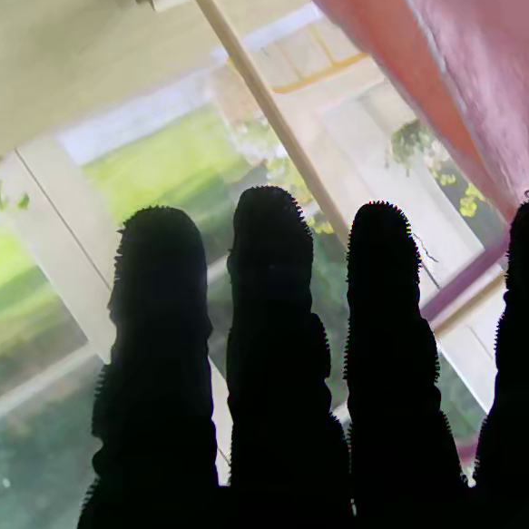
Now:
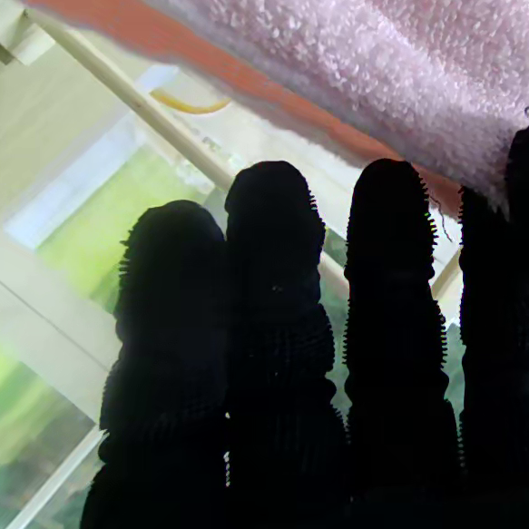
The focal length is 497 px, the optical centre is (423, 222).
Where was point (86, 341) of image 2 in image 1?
[101, 261]
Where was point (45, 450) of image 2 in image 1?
[34, 353]
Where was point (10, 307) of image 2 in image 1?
[42, 210]
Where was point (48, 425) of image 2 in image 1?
[44, 331]
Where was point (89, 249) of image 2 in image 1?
[131, 180]
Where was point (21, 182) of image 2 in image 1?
[95, 103]
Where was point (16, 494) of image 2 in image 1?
out of view
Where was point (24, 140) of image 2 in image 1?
[116, 68]
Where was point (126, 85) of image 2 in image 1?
[247, 60]
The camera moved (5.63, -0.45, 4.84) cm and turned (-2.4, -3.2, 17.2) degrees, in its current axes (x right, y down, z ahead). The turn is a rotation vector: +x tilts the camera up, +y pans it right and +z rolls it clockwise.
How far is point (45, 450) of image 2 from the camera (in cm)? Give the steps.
Match in image 1: (34, 353)
Lens distortion: small
Without the rotation = (34, 353) rotated by (2.4, 3.2, -17.2) degrees = (131, 426)
Shift in x = 131 - 45 = 86 px
Pixels from centre = 131 - 423 = -292 px
Depth = (focal length * move right - pixels from centre * move ahead) / shift = (497 * 5.63 - (-292) * 4.84) / 86 = (2798.11 - (-1413.28)) / 86 = 4211.39 / 86 = 49.0 cm
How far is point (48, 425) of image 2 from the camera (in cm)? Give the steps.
Match in image 1: (44, 331)
Lens distortion: small
Without the rotation = (44, 331) rotated by (2.4, 3.2, -17.2) degrees = (133, 404)
Shift in x = 133 - 48 = 85 px
Pixels from centre = 133 - 423 = -290 px
Depth = (focal length * move right - pixels from centre * move ahead) / shift = (497 * 5.63 - (-290) * 4.84) / 85 = (2798.11 - (-1403.6)) / 85 = 4201.71 / 85 = 49.4 cm
